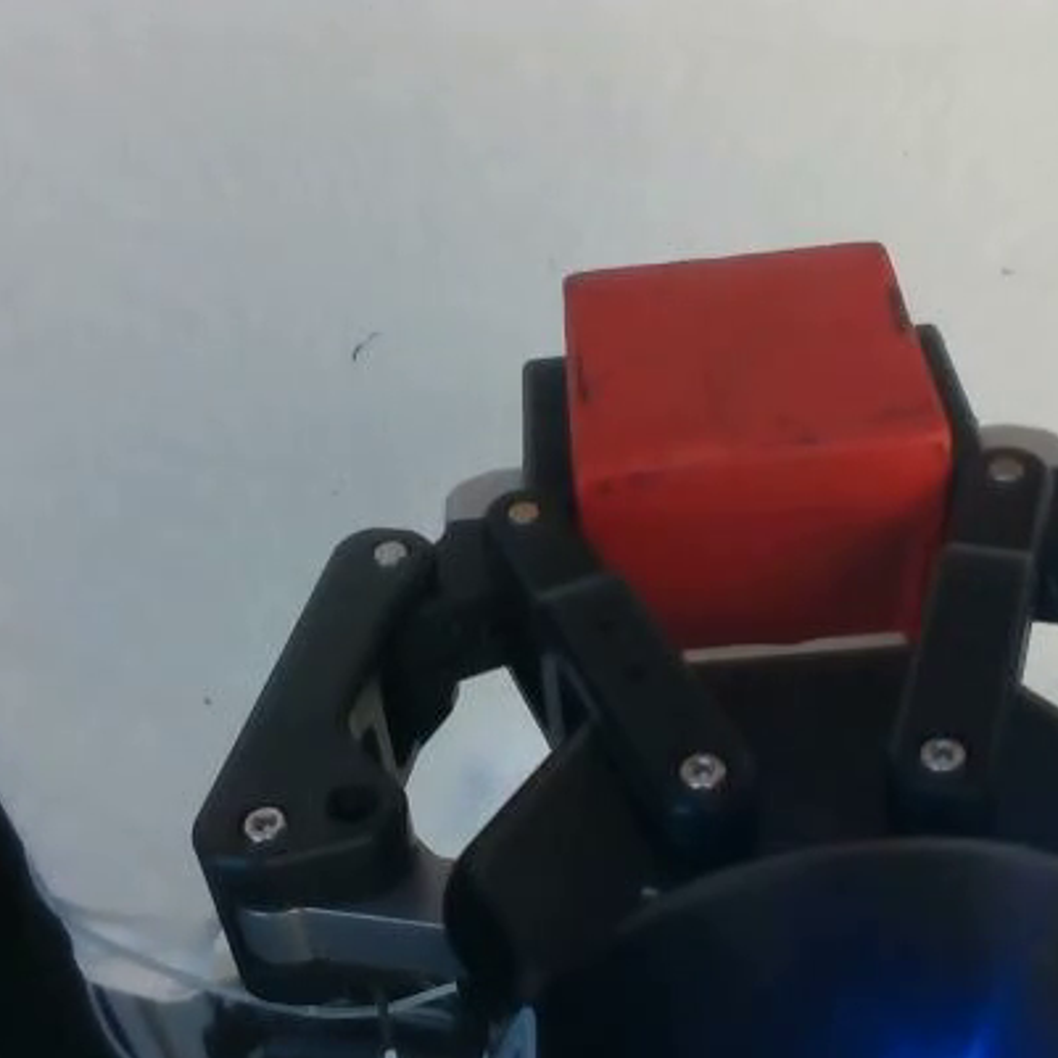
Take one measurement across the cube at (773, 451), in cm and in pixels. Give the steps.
Physical size ≈ 4.1 cm
Opposite edges: (574, 468), (950, 436)
Apparent size = sqrt((950 - 574)^2 + (468 - 436)^2) = 377 px
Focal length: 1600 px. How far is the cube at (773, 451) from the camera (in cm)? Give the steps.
Depth = focal length * physical size / apparent size = 1600 * 4.1 / 377 = 17.4 cm
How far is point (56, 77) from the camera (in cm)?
51.4
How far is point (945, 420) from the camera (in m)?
0.177
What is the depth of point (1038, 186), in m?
0.529
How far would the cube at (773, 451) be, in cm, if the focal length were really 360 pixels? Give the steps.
Depth = focal length * physical size / apparent size = 360 * 4.1 / 377 = 3.9 cm
